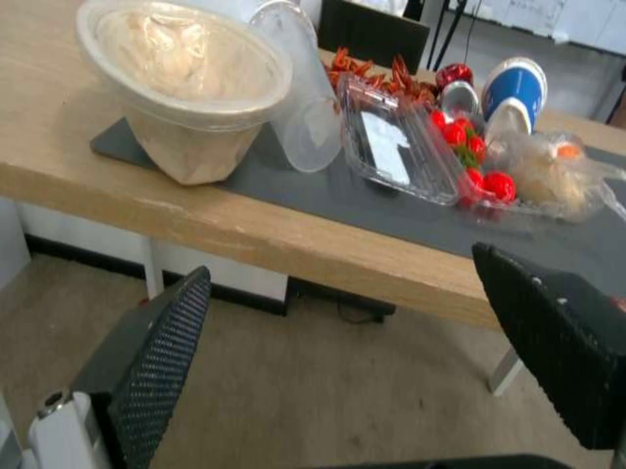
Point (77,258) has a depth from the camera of 1.07 m.
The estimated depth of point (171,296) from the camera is 0.09 m.
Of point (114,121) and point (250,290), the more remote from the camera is point (250,290).
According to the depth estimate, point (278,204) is 0.24 m from the camera.
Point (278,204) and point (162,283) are 0.95 m apart.
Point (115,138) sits 0.24 m from the camera.
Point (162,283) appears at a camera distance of 1.05 m.
